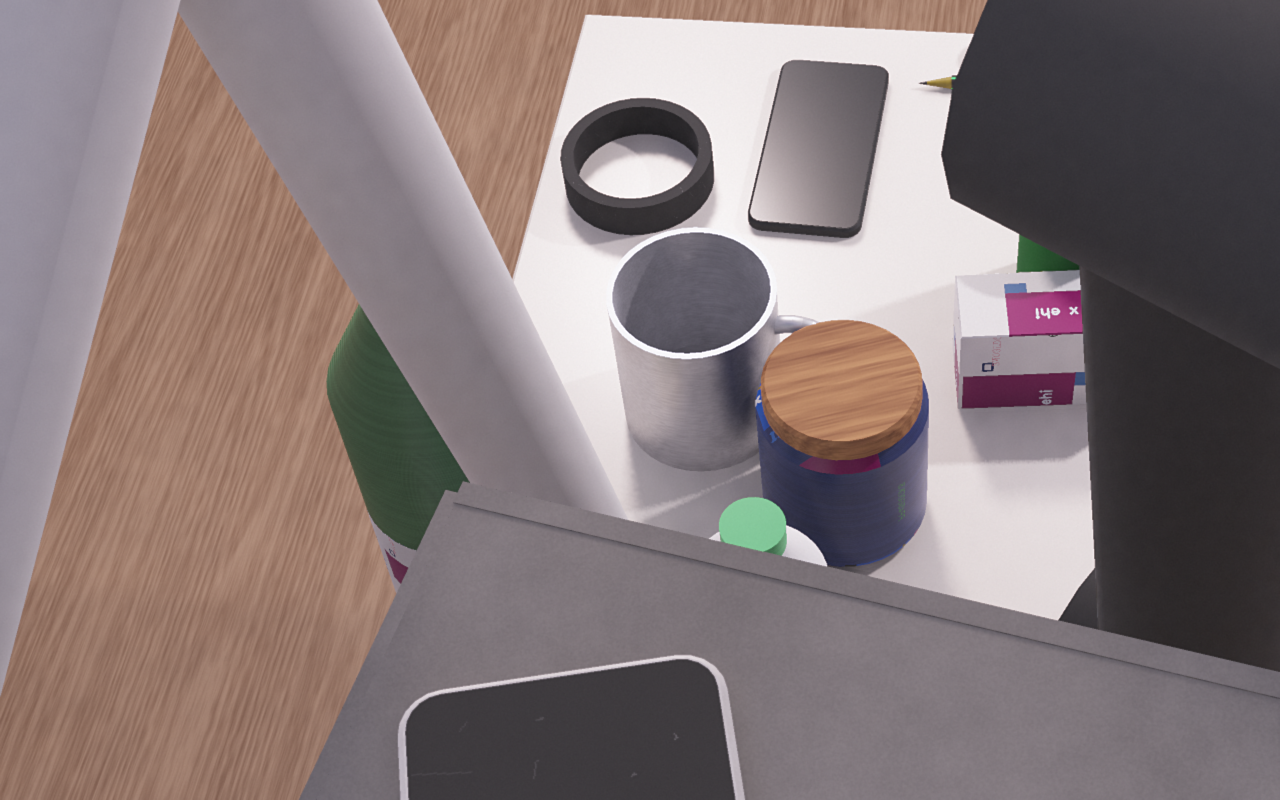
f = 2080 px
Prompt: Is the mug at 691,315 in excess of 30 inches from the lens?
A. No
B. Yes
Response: B

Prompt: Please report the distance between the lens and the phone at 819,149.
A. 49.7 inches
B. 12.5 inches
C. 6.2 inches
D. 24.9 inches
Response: A

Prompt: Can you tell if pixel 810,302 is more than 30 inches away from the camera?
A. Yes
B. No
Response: A

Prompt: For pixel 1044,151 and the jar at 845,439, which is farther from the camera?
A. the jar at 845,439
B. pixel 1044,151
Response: A

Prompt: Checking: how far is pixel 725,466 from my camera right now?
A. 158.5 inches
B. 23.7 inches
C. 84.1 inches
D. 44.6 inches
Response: D

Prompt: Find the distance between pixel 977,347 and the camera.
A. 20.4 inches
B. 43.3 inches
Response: B

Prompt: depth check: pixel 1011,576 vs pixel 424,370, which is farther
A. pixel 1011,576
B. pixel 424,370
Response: A

